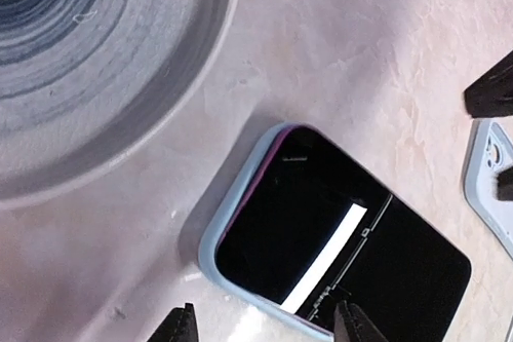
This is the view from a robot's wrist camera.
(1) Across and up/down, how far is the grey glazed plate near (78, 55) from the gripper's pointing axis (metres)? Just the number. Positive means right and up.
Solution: (-0.067, 0.064)
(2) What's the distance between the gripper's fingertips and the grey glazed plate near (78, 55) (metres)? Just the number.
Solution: 0.109
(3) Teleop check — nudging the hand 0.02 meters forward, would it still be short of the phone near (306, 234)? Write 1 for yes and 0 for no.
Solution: 1
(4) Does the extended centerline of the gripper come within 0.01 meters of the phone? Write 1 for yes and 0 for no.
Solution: 0
